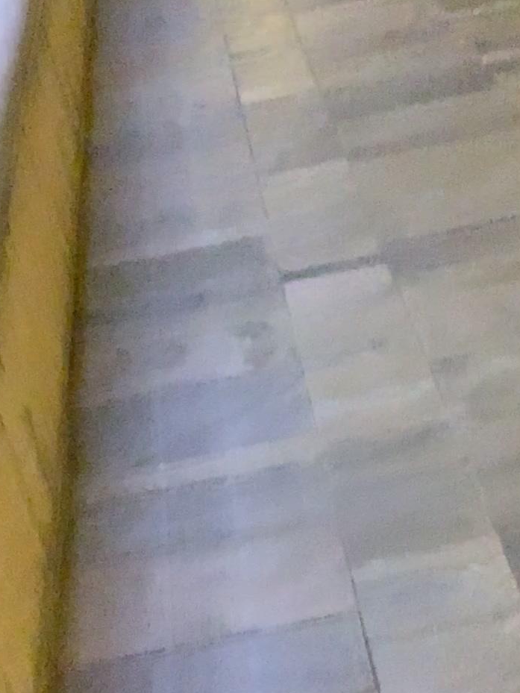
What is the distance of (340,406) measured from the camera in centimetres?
285

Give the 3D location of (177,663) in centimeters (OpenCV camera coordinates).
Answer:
(-16, 60, 221)

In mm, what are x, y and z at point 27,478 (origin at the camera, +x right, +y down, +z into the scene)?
(-424, 241, 2160)

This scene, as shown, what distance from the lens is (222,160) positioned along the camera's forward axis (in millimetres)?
4238

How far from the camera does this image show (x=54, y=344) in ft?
8.31

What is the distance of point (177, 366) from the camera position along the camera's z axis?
10.2ft

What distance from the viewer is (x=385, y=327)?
3112 millimetres

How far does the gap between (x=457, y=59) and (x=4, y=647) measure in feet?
11.2

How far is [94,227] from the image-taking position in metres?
3.89

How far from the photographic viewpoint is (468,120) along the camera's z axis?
13.7ft

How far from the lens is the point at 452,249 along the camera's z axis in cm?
341

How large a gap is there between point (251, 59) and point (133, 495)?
2.87m

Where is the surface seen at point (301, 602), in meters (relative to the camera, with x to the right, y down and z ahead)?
(0.08, 0.50, 2.30)

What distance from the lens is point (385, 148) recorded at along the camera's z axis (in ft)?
13.4
